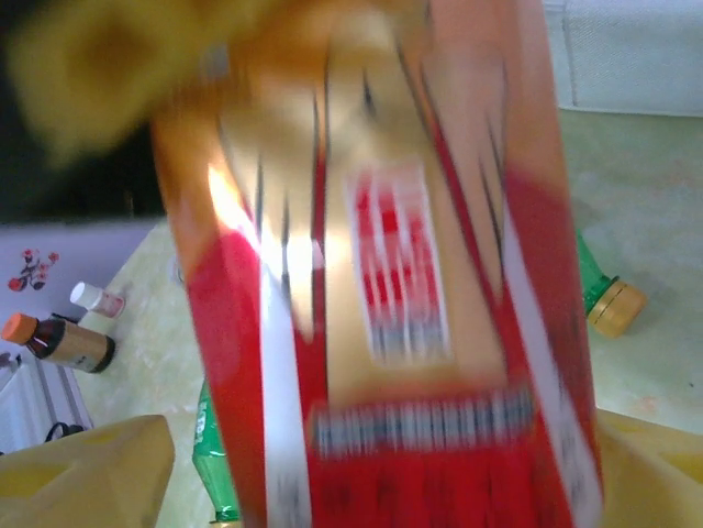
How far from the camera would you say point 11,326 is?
419 mm

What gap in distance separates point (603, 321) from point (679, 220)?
9.0cm

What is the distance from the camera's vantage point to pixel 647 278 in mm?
247

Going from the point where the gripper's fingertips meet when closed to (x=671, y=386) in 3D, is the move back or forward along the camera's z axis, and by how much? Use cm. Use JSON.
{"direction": "forward", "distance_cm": 12.6}

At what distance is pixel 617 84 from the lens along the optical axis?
0.912 ft

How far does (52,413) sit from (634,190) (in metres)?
0.612

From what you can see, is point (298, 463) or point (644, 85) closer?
point (298, 463)

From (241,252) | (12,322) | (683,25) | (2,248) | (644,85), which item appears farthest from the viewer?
(2,248)

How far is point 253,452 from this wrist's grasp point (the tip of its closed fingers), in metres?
0.040

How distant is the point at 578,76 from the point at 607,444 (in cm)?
29.2

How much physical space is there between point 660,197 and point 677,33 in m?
0.091

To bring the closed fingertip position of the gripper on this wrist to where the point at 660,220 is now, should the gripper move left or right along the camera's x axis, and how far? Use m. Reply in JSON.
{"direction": "right", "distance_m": 0.184}

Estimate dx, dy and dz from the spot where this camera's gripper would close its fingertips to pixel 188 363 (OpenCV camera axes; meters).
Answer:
(-0.162, 0.059, 0.319)

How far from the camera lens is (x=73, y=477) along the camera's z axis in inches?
2.58

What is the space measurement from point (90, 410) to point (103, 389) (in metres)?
0.025

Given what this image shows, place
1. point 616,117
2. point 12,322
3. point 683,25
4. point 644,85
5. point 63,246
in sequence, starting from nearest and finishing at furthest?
1. point 683,25
2. point 644,85
3. point 616,117
4. point 12,322
5. point 63,246

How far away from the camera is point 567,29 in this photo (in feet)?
0.865

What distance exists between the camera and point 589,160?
298 millimetres

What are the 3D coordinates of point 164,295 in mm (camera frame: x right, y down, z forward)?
(-216, 35, 483)

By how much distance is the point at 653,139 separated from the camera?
282 millimetres

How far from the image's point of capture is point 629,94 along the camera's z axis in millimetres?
280

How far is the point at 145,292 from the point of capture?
0.505 meters

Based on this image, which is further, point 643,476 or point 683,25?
point 683,25

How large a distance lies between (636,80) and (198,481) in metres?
0.429

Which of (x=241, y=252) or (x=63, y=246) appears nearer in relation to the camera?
(x=241, y=252)

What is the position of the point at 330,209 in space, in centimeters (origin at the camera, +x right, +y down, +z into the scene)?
(-0.3, -0.7, 5.4)

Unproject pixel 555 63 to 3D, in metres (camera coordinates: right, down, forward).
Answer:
(0.138, -0.139, 0.292)
